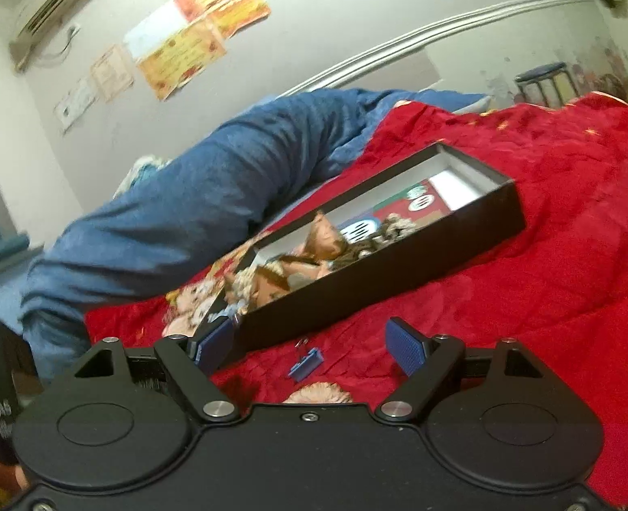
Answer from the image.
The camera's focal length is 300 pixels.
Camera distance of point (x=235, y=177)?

Approx. 28.8in

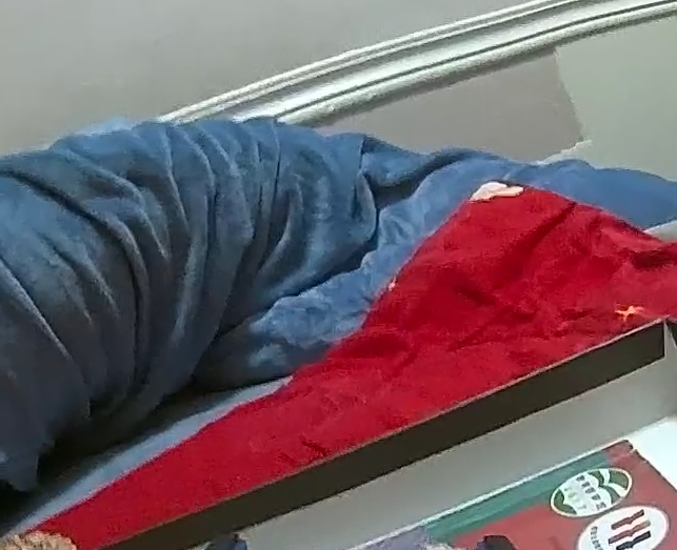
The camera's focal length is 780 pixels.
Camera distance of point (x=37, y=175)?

Approx. 26.6in

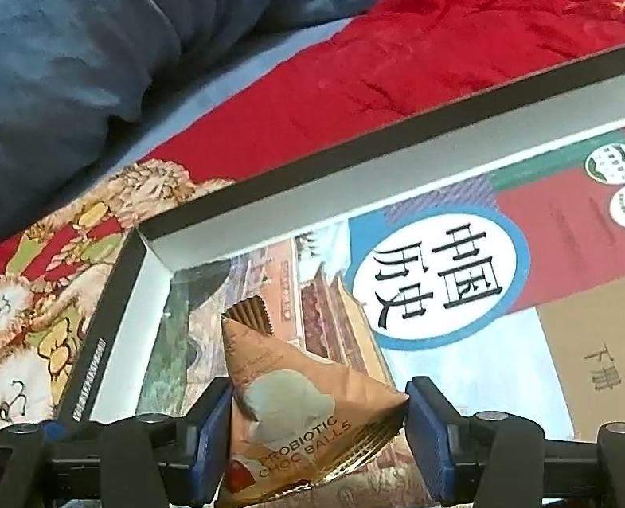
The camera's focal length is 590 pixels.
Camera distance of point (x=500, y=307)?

Approx. 9.1in

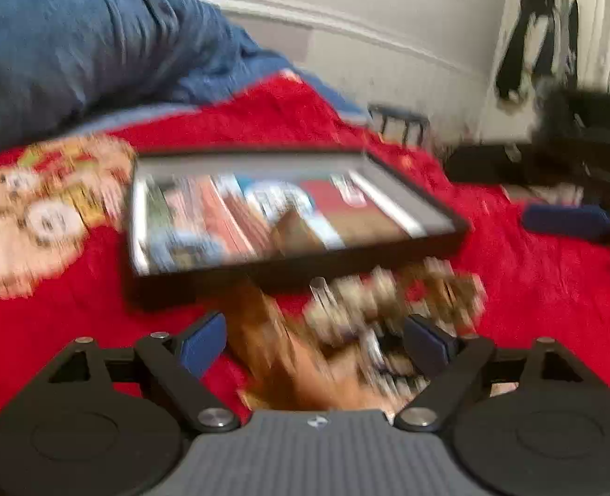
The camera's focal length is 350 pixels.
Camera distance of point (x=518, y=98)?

Approx. 97.0in

